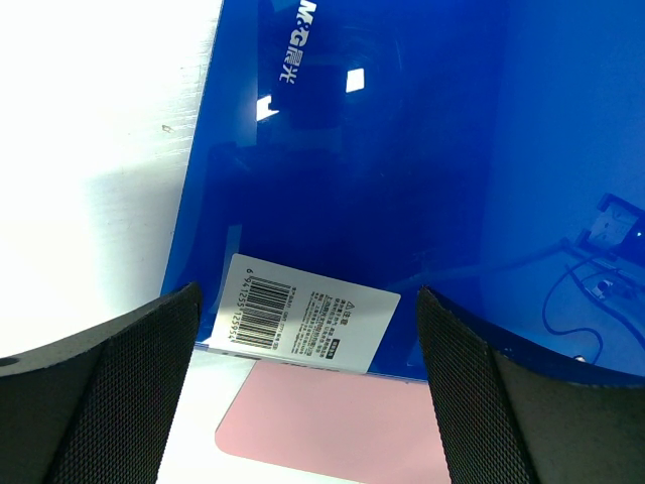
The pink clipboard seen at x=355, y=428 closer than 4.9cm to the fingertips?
No.
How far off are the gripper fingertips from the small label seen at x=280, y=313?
2.8cm.
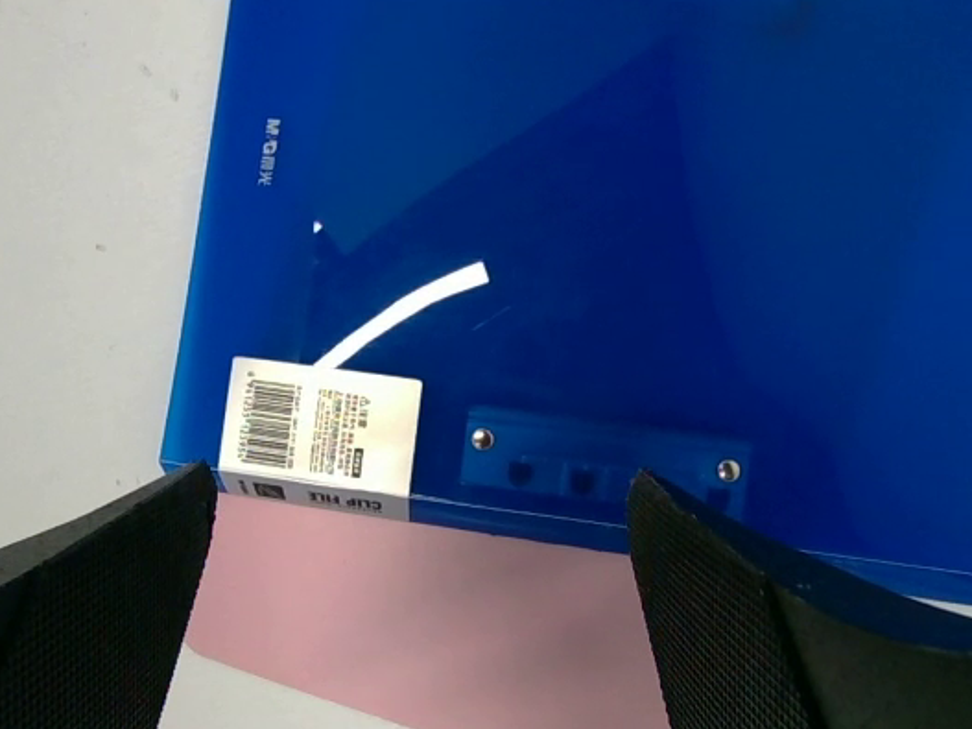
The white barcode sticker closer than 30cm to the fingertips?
Yes.
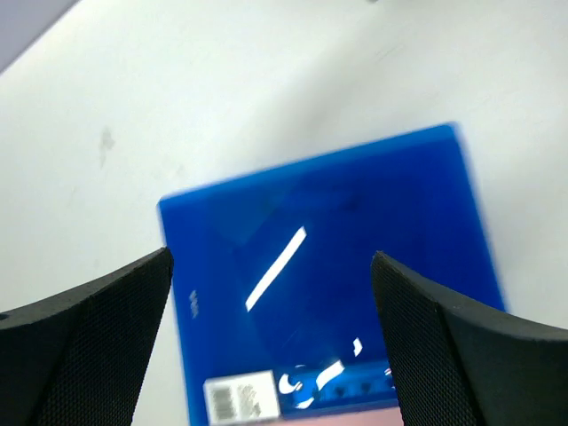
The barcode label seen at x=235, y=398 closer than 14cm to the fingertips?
No.
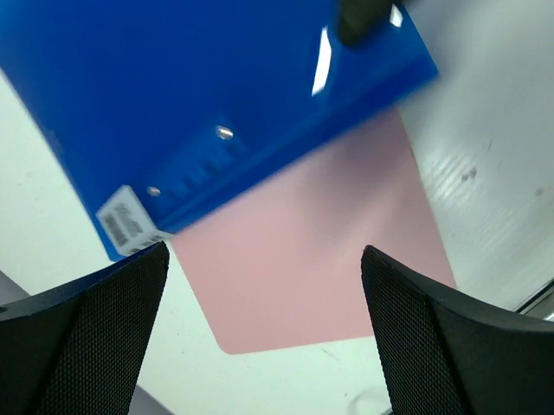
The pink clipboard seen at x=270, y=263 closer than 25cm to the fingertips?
Yes.
